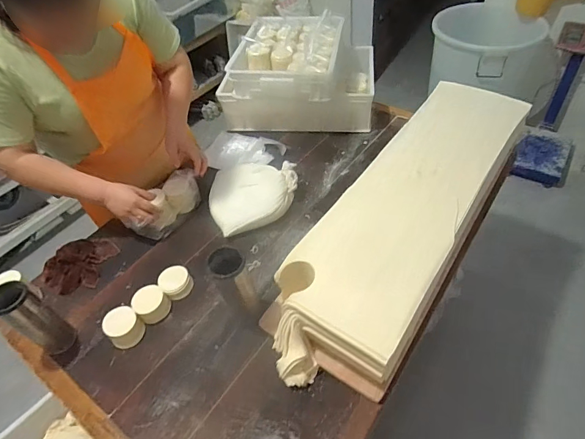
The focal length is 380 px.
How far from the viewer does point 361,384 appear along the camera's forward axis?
73.5 centimetres

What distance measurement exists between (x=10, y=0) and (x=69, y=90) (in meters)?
0.191

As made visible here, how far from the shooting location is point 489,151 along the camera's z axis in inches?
37.27

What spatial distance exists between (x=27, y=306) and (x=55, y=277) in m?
0.256

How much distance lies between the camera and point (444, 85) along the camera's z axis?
1.190 metres

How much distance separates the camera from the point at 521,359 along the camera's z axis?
1.583 meters

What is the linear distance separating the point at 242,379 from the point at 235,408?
56 millimetres

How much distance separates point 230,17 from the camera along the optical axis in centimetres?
262.3

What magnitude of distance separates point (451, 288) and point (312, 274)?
756 millimetres

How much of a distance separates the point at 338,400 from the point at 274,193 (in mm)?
559

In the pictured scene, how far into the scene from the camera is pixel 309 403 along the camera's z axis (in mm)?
743

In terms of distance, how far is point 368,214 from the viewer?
871 millimetres

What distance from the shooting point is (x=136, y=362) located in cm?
83.7

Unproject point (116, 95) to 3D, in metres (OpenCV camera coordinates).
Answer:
(-0.444, -0.314, 0.991)

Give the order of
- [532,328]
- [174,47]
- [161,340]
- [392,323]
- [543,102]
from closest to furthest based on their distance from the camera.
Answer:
[392,323], [161,340], [174,47], [532,328], [543,102]

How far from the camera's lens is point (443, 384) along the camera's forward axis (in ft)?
5.376

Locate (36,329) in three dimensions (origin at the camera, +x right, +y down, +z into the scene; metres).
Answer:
(-0.520, 0.225, 0.805)

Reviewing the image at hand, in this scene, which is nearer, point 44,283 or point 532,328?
point 44,283

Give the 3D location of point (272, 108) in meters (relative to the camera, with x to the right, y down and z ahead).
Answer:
(-0.067, -0.385, 1.324)

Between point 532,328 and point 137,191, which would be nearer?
point 137,191

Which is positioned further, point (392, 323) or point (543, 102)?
point (543, 102)

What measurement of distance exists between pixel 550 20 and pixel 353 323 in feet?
7.582

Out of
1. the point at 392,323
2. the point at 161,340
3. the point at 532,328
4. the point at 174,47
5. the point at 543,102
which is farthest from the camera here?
the point at 543,102
